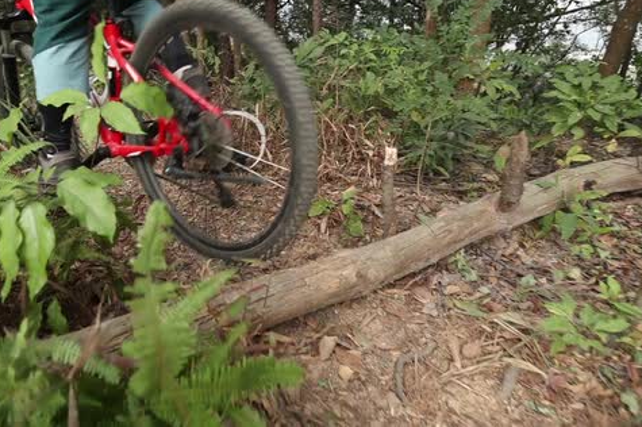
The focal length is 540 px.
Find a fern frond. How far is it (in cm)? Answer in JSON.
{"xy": [239, 381], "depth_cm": 90.1}
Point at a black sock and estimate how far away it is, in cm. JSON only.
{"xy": [56, 126], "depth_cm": 150.4}
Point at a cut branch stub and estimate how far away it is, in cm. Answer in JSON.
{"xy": [514, 173], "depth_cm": 159.3}
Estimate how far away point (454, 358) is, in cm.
130.9
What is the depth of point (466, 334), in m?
1.373
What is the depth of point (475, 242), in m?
1.654
